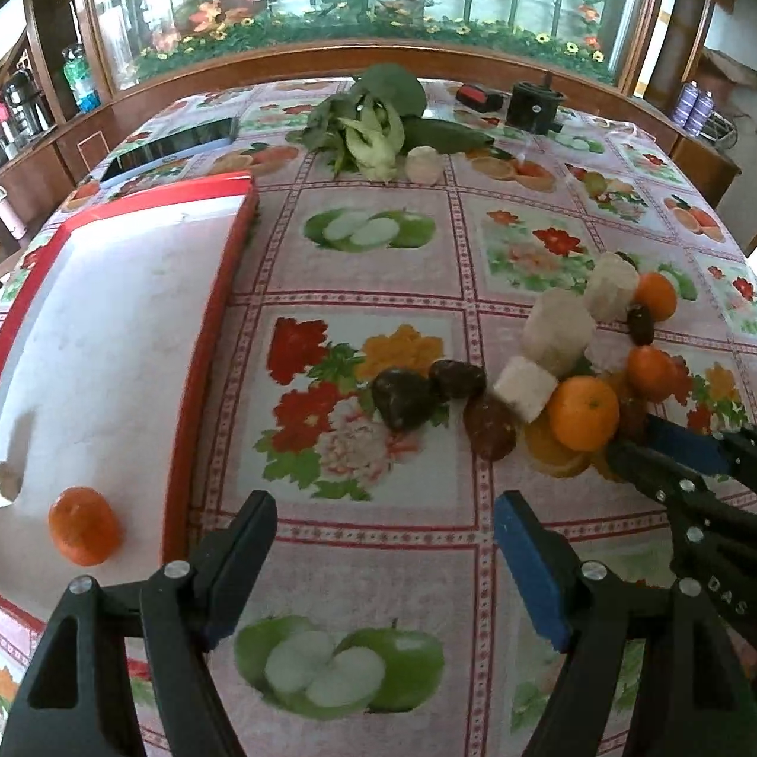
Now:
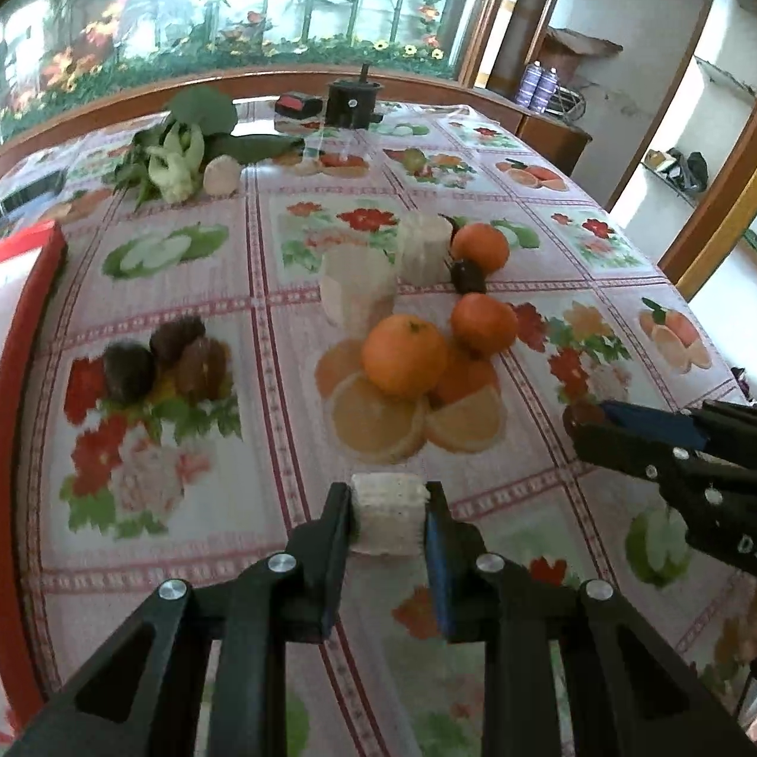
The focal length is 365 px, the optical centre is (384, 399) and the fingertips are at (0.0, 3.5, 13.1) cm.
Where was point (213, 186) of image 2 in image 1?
[415, 174]
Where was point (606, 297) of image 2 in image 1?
[742, 362]
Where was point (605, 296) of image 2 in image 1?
[741, 361]
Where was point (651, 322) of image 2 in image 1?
out of view
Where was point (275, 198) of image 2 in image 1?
[475, 199]
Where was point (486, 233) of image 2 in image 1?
[660, 284]
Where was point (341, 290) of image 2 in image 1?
[555, 331]
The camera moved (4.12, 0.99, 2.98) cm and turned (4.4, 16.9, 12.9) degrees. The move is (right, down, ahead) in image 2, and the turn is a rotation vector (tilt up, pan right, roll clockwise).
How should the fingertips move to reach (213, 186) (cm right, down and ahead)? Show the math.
Same point in image 1: (415, 174)
Lens distortion: too large to triangulate
Depth by eye: about 21.1 cm
Right of the camera: about -12.4 cm
Down from the camera: about -15.5 cm
From the fingertips = (right, down, depth) - fingertips = (-12.4, -15.5, 21.1) - (0.0, 3.5, 13.1) = (-12.4, -19.0, 8.0) cm
Between the fingers? no
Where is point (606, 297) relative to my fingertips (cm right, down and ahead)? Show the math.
Same point in image 1: (742, 362)
Lens distortion: too large to triangulate
Depth by eye: about 24.0 cm
Right of the camera: about 17.5 cm
Down from the camera: about -8.0 cm
From the fingertips = (right, down, depth) - fingertips = (17.5, -8.0, 24.0) - (0.0, 3.5, 13.1) = (17.5, -11.5, 10.9) cm
Between the fingers? no
